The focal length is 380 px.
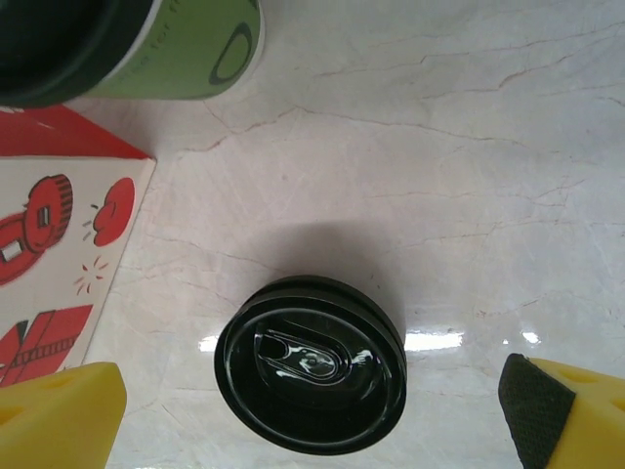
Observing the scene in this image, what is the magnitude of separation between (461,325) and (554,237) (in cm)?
5.8

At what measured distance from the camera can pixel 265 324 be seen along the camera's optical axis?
184mm

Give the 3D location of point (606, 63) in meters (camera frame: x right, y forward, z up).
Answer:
(0.120, 0.153, 0.069)

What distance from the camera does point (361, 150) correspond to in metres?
0.182

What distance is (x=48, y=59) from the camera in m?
0.083

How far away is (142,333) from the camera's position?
0.235 metres

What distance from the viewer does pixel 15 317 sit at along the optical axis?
0.535 ft

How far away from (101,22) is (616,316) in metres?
0.220

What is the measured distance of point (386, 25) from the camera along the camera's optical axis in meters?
0.168

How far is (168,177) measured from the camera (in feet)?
0.683

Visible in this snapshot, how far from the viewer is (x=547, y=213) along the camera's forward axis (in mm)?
169

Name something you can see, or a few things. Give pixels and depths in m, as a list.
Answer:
- loose black lid (311,376): 0.194 m

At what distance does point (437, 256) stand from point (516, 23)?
104 mm

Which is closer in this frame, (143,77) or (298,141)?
(143,77)

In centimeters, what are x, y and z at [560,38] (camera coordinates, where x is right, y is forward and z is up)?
(10.2, 15.5, 8.0)

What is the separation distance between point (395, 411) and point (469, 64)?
0.157 m

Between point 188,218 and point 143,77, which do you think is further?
point 188,218

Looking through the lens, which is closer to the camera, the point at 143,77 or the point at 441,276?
the point at 143,77
